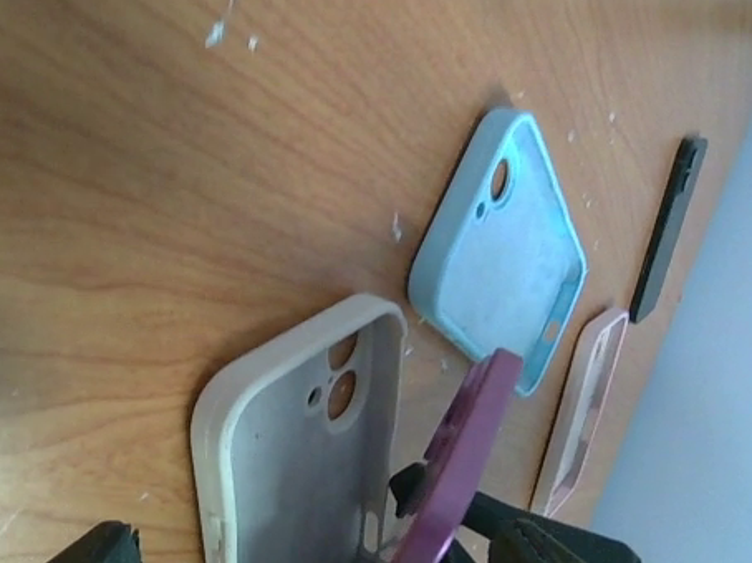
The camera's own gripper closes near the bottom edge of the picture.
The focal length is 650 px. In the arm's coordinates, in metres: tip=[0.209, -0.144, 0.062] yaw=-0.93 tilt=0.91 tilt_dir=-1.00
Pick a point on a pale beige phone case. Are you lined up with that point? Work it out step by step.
Pale beige phone case: at (287, 489)
Spot straight below the gripper: (89, 420)
Gap right in the image ≈ 0.052 m
Gap up in the image ≈ -0.052 m
Image right, in the arm's axes = (cos(yaw), sin(yaw)) = (cos(-0.93), sin(-0.93)) = (0.598, -0.802)
Image up, in the arm's axes = (-sin(yaw), cos(yaw)) = (0.802, 0.598)
Move = gap right × image right + gap up × image up = 0.052 × (0.598, -0.802) + (-0.052) × (0.802, 0.598) = (-0.011, -0.073) m
New position = tip + move = (0.209, -0.144) + (-0.011, -0.073) = (0.198, -0.217) m
Distance to move = √((-0.011)² + (-0.073)²) = 0.074 m
Lined up (within 0.02 m)? 0.074 ≥ 0.02, so no
